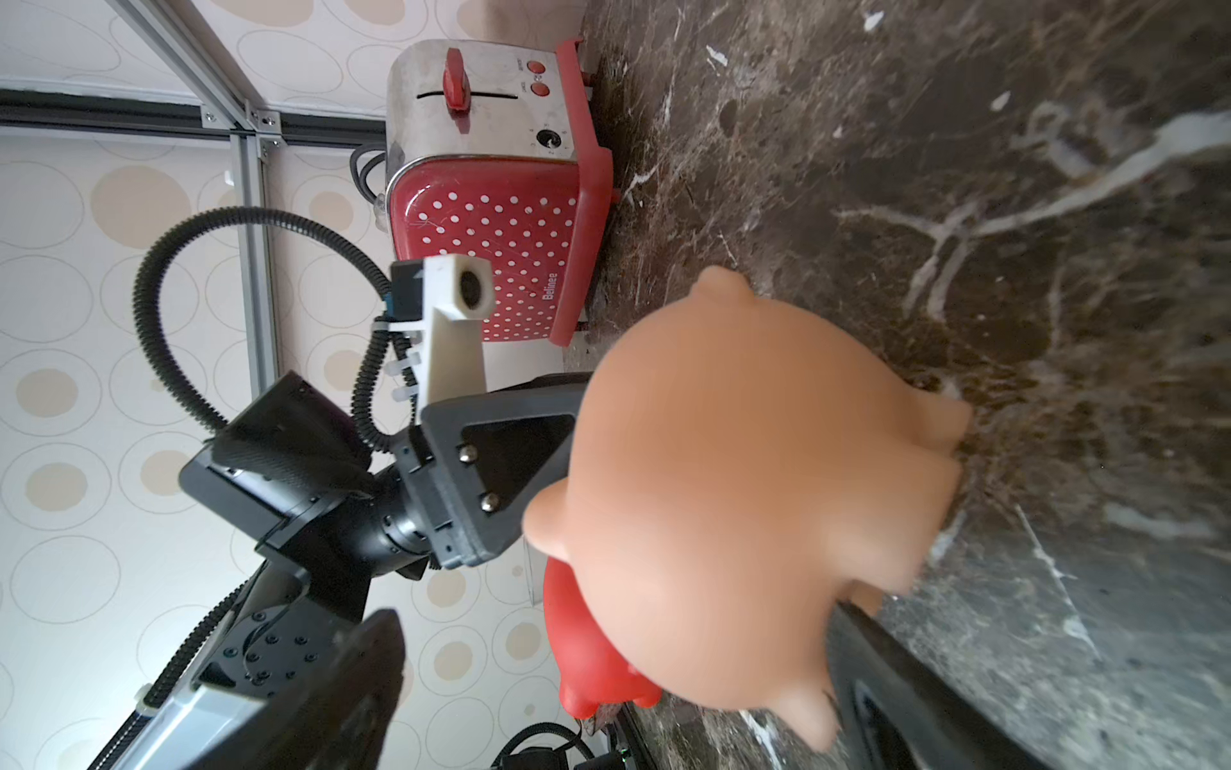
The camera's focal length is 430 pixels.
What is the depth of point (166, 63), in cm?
46.8
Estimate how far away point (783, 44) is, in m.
0.184
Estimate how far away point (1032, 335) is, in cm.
11.1
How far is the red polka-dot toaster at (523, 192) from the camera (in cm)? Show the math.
Physical size ≈ 18.1 cm
Opposite edges: (385, 192), (613, 193)
Size in pixels = √((613 - 385)² + (193 - 192)²) = 228 px
Distance from the camera = focal length × physical size / size in pixels = 430 × 18.1 / 228 = 34.1 cm
